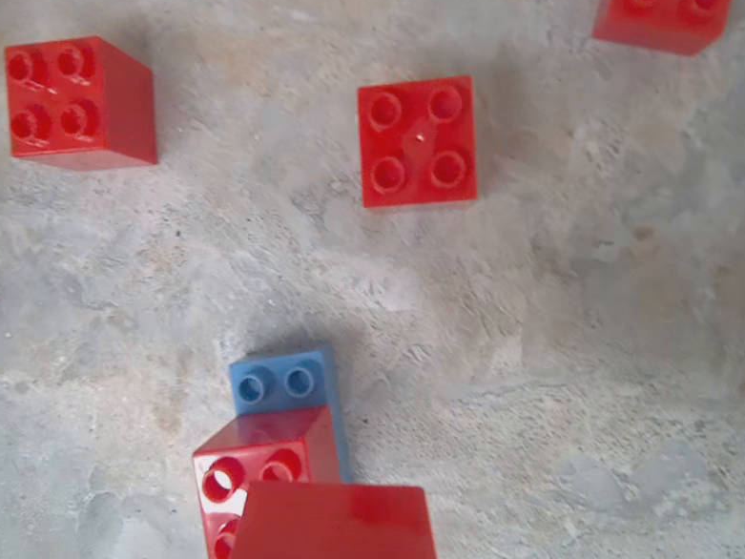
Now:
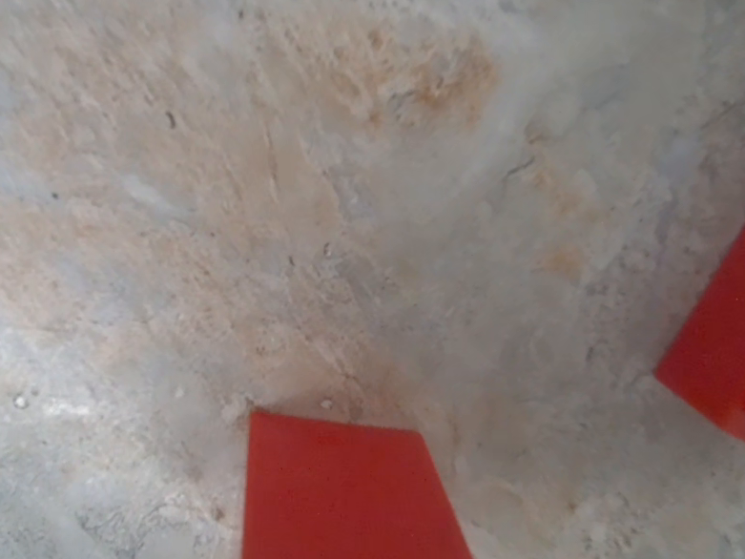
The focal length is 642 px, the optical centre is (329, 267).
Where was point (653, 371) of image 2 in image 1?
[591, 35]
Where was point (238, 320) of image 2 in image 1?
[355, 67]
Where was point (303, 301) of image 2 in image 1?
[385, 48]
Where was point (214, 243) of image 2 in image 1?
[336, 30]
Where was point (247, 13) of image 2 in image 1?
out of view
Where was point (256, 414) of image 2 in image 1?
hidden
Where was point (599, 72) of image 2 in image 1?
out of view
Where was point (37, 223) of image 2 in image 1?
[256, 43]
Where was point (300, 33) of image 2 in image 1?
out of view
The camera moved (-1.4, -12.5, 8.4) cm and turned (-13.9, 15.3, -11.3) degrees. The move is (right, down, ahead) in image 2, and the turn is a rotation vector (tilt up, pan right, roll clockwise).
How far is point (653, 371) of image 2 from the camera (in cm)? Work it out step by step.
Same point in image 1: (591, 35)
Lens distortion: small, but non-square pixels can throw off triangulation
Depth ≈ 12.0 cm
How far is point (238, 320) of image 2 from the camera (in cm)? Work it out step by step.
Same point in image 1: (355, 67)
Lens distortion: small, but non-square pixels can throw off triangulation
Depth ≈ 11.0 cm
